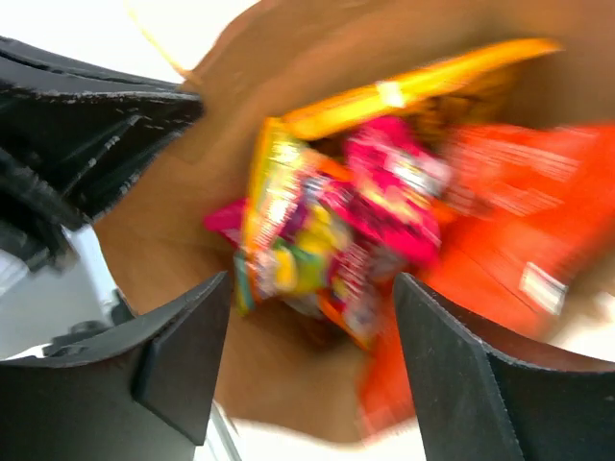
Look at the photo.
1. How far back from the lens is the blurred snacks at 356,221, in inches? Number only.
9.8
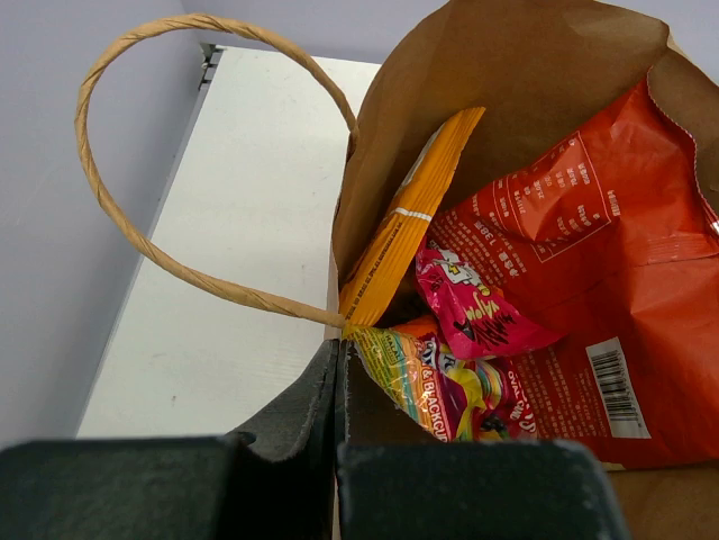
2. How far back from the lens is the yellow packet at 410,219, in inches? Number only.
8.8
